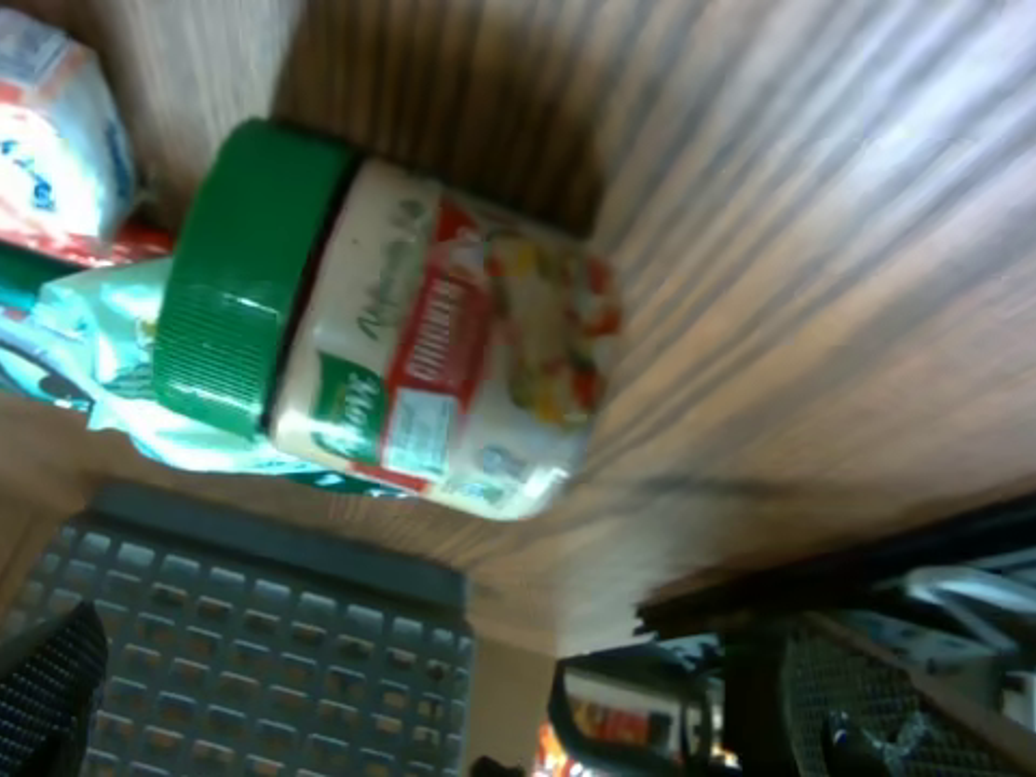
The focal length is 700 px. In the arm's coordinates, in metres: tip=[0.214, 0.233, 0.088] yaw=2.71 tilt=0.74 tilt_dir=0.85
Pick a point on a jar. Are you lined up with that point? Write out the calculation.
Jar: pixel (385, 335)
Where the gripper would land if it went straight down: (572, 117)
Offset right in the picture ≈ -0.024 m
Offset up in the picture ≈ -0.011 m
Picture right, in the arm's axes = (cos(yaw), sin(yaw)) = (cos(2.71), sin(2.71)) = (-0.908, 0.418)
Picture up, in the arm's axes = (-sin(yaw), cos(yaw)) = (-0.418, -0.908)
Move = offset right · picture right + offset up · picture up = -0.024 · (-0.908, 0.418) + (-0.011) · (-0.418, -0.908) = (0.026, 0.000) m
New position = tip + move = (0.214, 0.233) + (0.026, 0.000) = (0.240, 0.233) m
Distance to move = √(0.026² + 0.000²) = 0.026 m
Lined up (within 0.02 m)? 0.026 ≥ 0.02, so no
